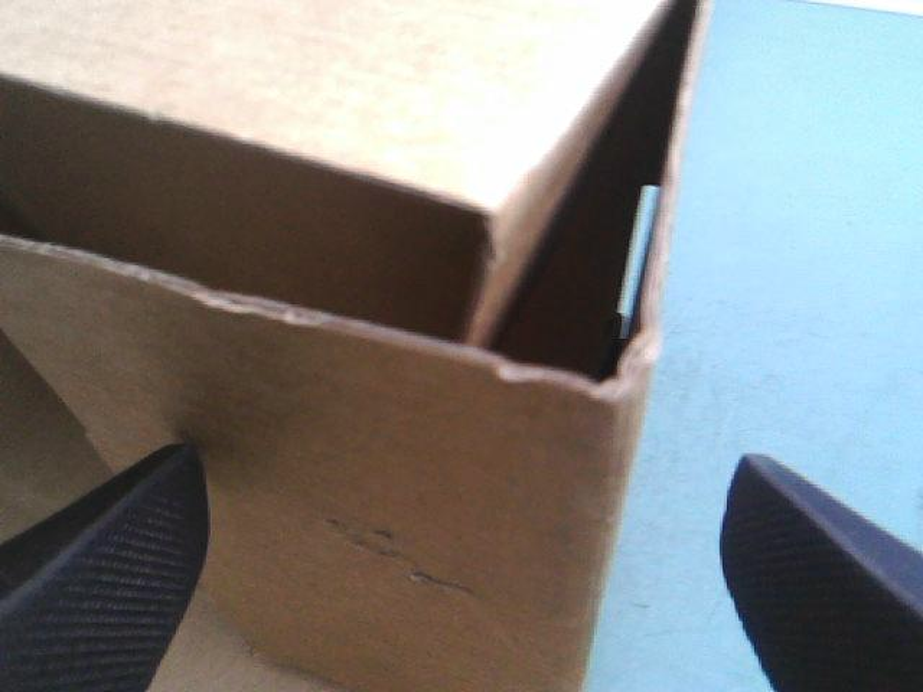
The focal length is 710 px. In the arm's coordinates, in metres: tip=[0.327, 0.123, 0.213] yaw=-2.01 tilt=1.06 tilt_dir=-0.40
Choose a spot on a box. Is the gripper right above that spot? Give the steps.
Box: at (414, 486)
Spot straight below the gripper: (489, 690)
Gap right in the image ≈ -0.007 m
Gap up in the image ≈ -0.007 m (as if seen from straight overhead; perspective puts the point's pixel above the landing spot)
Image right, in the arm's axes = (cos(yaw), sin(yaw)) = (cos(-2.01), sin(-2.01)) = (-0.425, -0.905)
Image up, in the arm's axes = (-sin(yaw), cos(yaw)) = (0.905, -0.425)
Move = gap right * image right + gap up * image up = -0.007 * (-0.425, -0.905) + (-0.007) * (0.905, -0.425) = (-0.003, 0.009) m
Goal = tip + move = (0.327, 0.123) + (-0.003, 0.009) = (0.324, 0.132) m
Length of the move = sqrt((-0.003)^2 + 0.009^2) = 0.009 m
Lined up (within 0.02 m)? 0.009 < 0.02, so yes
